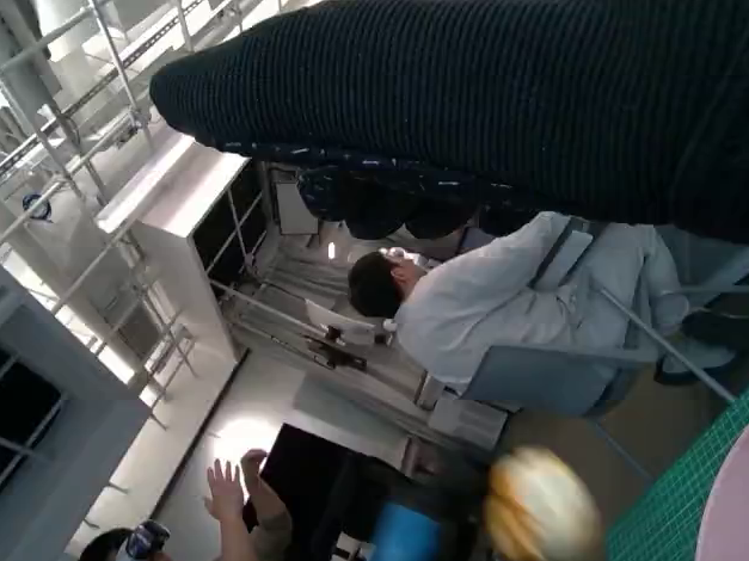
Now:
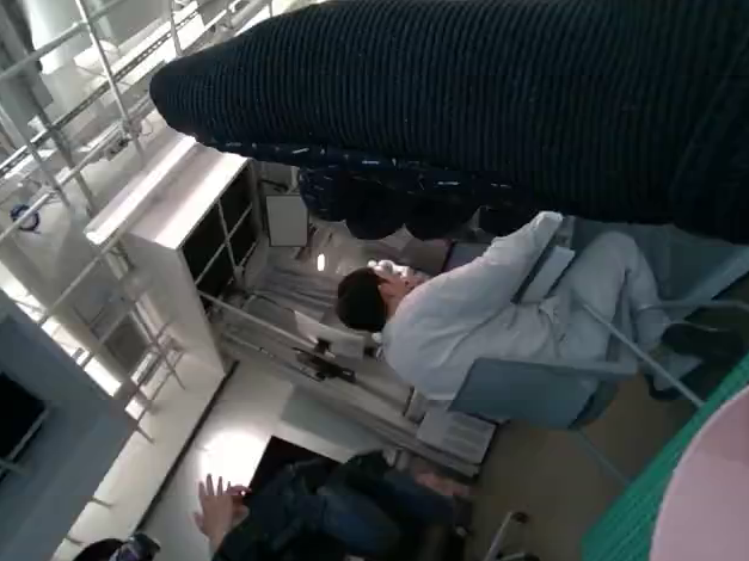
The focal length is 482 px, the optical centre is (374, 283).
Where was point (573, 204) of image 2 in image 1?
on the gripper
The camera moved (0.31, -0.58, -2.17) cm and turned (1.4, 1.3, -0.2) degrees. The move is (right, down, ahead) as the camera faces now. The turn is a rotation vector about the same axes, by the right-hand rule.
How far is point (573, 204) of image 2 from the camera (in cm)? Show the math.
In image 1: it moves with the camera, so can't triangulate
Depth by eye ≈ 7.8 cm
